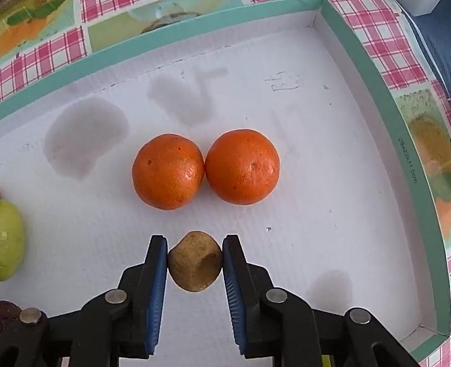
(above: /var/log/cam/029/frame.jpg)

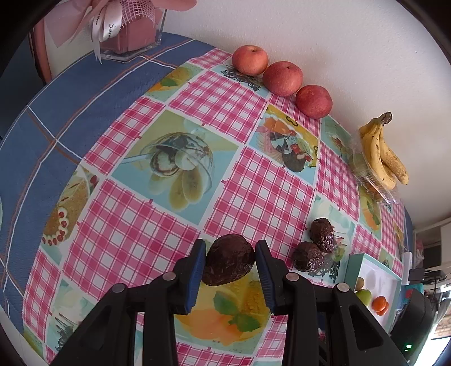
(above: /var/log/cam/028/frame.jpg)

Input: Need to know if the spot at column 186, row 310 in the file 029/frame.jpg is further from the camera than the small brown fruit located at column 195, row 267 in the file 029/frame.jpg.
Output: Yep
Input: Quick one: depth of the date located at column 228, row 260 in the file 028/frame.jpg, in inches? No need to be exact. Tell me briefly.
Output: Approximately 4 inches.
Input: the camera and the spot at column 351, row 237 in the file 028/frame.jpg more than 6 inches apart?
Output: Yep
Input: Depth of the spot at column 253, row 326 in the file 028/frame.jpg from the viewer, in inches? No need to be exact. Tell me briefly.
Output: Somewhere near 6 inches.
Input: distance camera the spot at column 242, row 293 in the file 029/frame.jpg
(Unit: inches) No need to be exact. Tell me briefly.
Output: I'd say 3 inches.
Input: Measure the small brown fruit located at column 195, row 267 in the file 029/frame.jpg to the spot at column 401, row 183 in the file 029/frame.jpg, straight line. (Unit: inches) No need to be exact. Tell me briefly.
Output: My estimate is 5 inches.
